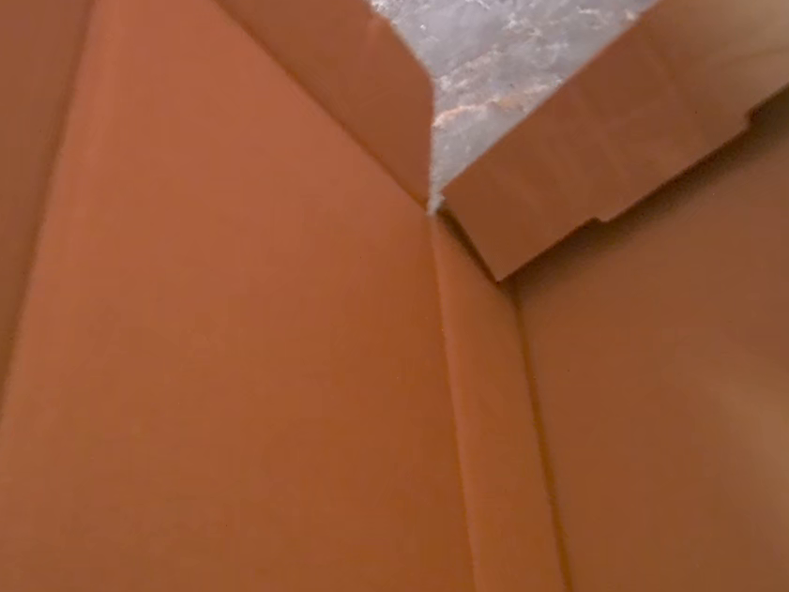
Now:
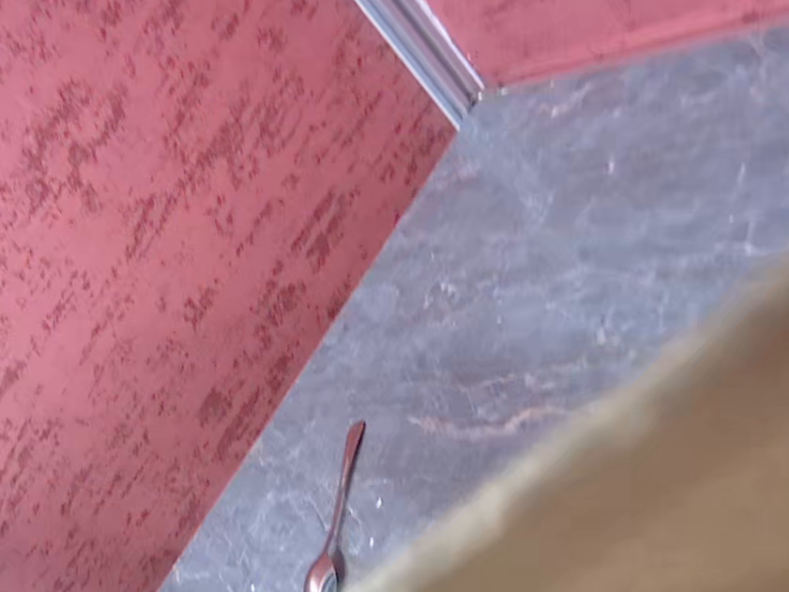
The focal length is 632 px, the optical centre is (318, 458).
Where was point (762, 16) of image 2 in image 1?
out of view
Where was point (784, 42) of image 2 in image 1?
out of view
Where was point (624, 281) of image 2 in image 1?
out of view
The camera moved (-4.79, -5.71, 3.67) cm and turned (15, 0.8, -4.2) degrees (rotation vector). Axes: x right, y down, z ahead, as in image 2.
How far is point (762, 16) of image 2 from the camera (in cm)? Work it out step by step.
Same point in image 1: out of view, so can't triangulate
Depth ≈ 41.1 cm
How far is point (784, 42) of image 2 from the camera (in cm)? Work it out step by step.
Same point in image 1: out of view, so can't triangulate
Depth ≈ 37.4 cm
